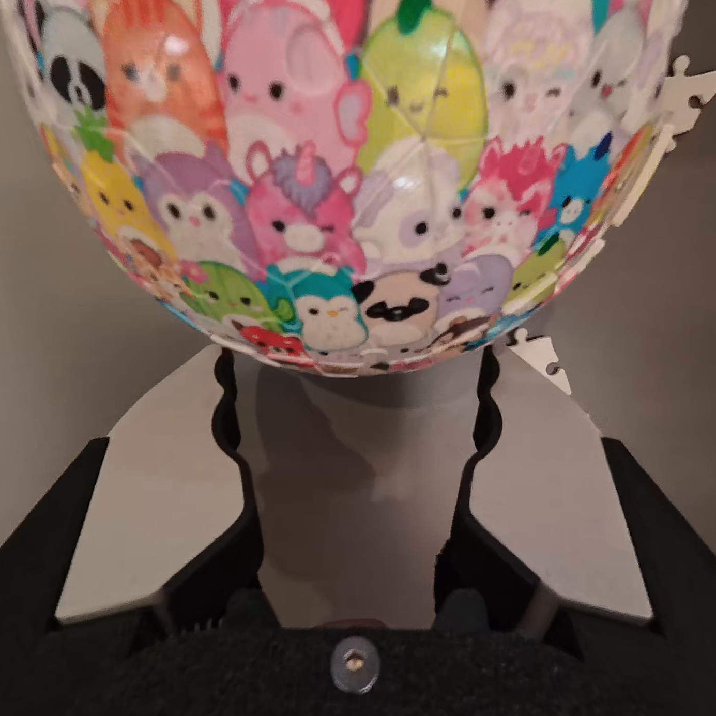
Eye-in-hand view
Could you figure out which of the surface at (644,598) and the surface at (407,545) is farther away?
surface at (407,545)

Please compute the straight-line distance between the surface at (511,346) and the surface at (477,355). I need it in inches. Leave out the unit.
0.6

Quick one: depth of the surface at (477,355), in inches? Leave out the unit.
7.1

